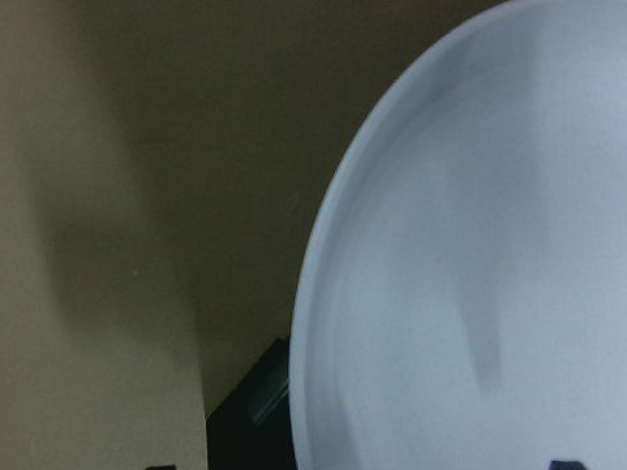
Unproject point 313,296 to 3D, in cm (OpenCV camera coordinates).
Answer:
(0.0, 1.4, 13.5)

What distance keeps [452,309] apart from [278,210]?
0.213ft

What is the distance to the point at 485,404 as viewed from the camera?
19.9 centimetres

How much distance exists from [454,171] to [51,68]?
123 mm

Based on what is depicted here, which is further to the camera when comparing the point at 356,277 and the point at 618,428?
the point at 618,428

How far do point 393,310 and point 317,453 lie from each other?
51 millimetres

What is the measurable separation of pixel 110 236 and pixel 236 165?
0.151 ft

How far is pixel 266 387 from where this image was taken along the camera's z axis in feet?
0.652

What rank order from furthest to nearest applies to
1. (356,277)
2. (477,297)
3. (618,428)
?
(618,428) → (477,297) → (356,277)

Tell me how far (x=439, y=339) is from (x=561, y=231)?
5.7cm

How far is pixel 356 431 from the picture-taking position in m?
0.170

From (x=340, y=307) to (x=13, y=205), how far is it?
0.346 ft

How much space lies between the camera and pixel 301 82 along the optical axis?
0.637ft

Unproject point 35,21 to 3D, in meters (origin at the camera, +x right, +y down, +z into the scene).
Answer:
(-0.080, -0.061, 0.176)

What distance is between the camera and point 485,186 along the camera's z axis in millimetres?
188

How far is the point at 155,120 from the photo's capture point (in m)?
0.188

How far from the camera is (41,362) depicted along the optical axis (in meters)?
0.196

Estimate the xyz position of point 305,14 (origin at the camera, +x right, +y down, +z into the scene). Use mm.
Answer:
(-2, -68, 190)

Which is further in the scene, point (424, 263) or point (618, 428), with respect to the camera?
point (618, 428)

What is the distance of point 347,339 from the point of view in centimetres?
16.7

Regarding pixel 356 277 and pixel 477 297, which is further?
pixel 477 297

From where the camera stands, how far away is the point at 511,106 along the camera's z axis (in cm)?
18.2

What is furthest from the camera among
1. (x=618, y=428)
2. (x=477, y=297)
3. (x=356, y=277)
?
(x=618, y=428)
